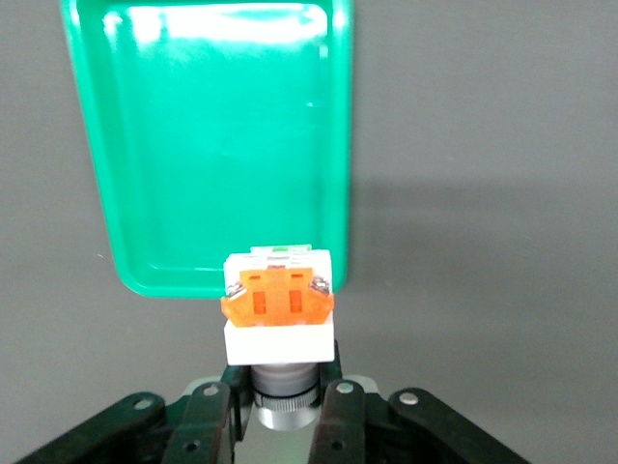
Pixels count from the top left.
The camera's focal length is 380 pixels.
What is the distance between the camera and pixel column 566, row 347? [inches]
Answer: roughly 18.8 in
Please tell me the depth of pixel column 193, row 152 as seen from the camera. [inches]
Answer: roughly 16.1 in
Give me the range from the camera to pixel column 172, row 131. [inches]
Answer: roughly 15.8 in
